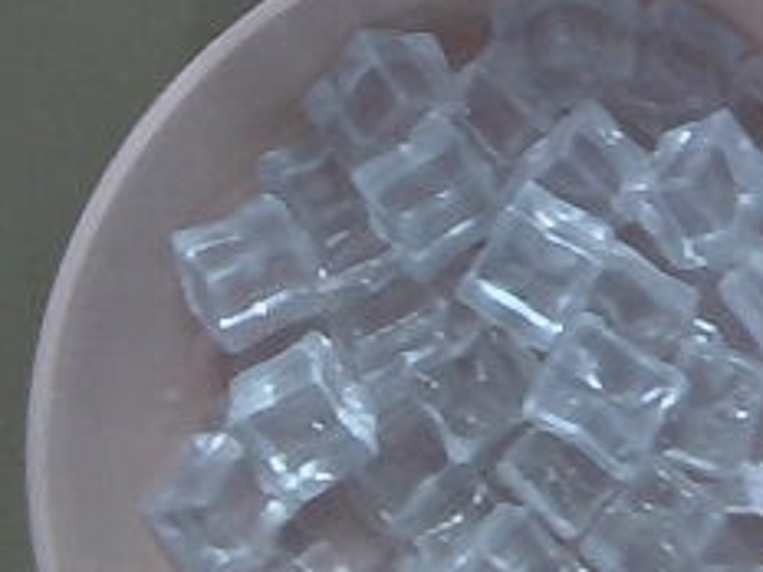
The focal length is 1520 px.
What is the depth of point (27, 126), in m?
0.374
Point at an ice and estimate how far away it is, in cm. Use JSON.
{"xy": [218, 521], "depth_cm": 31.0}
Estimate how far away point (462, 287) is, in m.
0.308
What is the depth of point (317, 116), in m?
0.315
